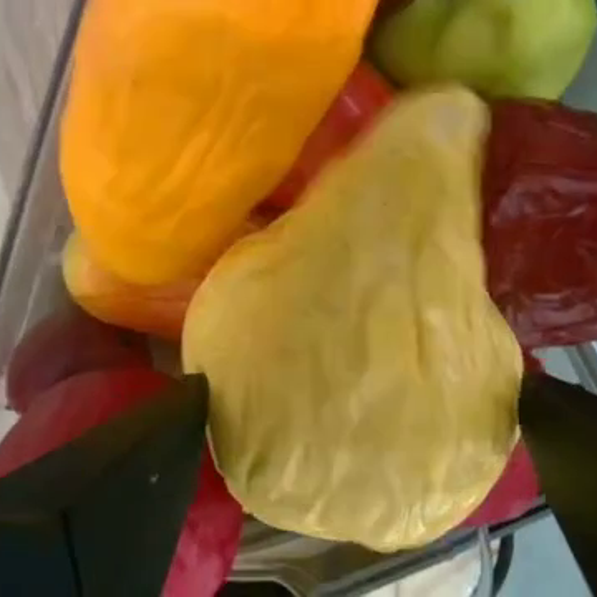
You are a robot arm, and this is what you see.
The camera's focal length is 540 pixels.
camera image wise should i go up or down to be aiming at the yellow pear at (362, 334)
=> up
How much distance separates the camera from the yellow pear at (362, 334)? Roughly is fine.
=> 0.10 metres
